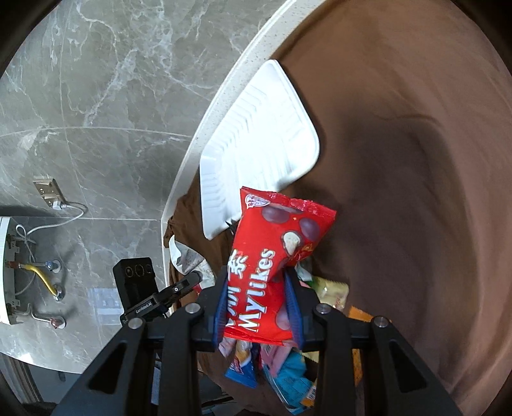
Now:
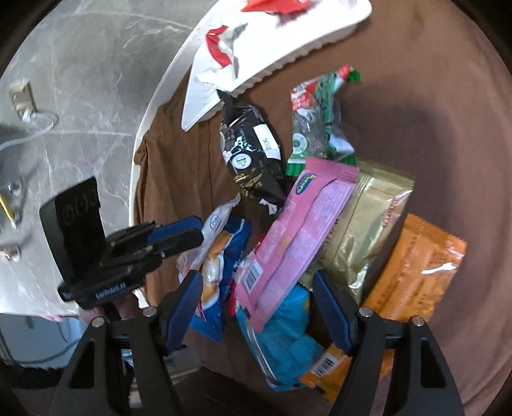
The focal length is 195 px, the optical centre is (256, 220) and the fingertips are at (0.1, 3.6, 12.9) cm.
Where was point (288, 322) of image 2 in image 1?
[291, 370]
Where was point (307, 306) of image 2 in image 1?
[303, 361]
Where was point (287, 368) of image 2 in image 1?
[293, 396]
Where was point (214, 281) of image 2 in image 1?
[247, 348]
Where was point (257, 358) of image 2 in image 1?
[277, 394]
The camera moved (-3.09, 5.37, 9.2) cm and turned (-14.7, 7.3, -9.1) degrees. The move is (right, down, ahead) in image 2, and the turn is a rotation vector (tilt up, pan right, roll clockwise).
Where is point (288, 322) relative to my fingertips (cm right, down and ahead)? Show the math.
In image 1: (291, 370)
Lens distortion: large, but it mostly cancels out here
With the camera's turn undone = (291, 370) rotated by (14.7, -7.3, 9.1) degrees = (246, 303)
Disparity in x = 246 - 288 = -42 px
Pixels from centre = 246 - 256 = -10 px
Depth = (focal length * move right - pixels from centre * move ahead) / disparity = (195 * (-3.09) - (-10) * 9.2) / (-42) = (-602.55 - (-92)) / (-42) = -510.55 / (-42) = 12.2 cm
Right of the camera ≈ 2.3 cm
Down from the camera ≈ 7.2 cm
From the fingertips = (right, down, depth) - fingertips = (2.3, 7.2, 12.2) - (0.1, 3.6, 12.9) = (2.2, 3.6, -0.7) cm
Would closing now pinch that exact spot? no
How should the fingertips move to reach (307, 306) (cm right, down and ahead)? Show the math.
In image 1: (303, 361)
Lens distortion: large, but it mostly cancels out here
With the camera's turn undone = (303, 361) rotated by (14.7, -7.3, 9.1) degrees = (257, 297)
Disparity in x = 257 - 307 = -50 px
Pixels from centre = 257 - 256 = 1 px
Depth = (focal length * move right - pixels from centre * move ahead) / disparity = (195 * (-3.09) - 1 * 9.2) / (-50) = (-602.55 - 9.2) / (-50) = -611.75 / (-50) = 12.2 cm
Right of the camera ≈ 3.5 cm
Down from the camera ≈ 6.0 cm
From the fingertips = (right, down, depth) - fingertips = (3.5, 6.0, 12.2) - (0.1, 3.6, 12.9) = (3.4, 2.4, -0.7) cm
Would closing now pinch that exact spot? no
